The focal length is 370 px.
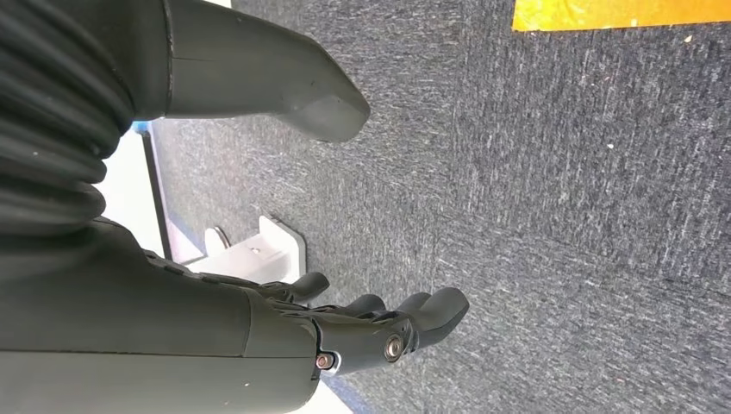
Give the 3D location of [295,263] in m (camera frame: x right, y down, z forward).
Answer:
(-0.268, 0.201, 1.449)

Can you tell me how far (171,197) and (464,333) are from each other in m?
2.98

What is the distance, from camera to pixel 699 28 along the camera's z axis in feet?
1.54

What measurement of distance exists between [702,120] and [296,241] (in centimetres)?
119.6

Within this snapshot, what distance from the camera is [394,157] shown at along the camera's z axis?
955mm

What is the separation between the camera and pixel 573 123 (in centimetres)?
60.8

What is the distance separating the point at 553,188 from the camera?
2.152 feet

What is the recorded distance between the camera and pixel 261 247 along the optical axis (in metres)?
1.49

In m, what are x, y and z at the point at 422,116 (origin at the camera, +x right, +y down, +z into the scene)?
(0.135, -0.218, 0.850)

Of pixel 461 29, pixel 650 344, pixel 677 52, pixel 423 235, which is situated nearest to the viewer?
pixel 677 52

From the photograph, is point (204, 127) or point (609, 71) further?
point (204, 127)

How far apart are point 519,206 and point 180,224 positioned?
3.04m

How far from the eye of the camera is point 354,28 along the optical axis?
0.96m

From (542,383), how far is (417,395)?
434mm

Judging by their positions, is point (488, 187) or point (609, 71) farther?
point (488, 187)

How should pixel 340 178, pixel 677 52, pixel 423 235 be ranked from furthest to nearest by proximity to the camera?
pixel 340 178 → pixel 423 235 → pixel 677 52

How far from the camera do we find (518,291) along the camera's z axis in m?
0.76

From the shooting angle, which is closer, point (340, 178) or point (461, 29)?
point (461, 29)

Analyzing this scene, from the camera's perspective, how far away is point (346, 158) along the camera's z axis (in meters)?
1.11

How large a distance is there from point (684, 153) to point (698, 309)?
228 mm

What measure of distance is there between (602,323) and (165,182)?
3.42m

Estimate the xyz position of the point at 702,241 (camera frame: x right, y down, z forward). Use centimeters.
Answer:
(47.3, 4.2, 51.2)

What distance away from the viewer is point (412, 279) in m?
1.00
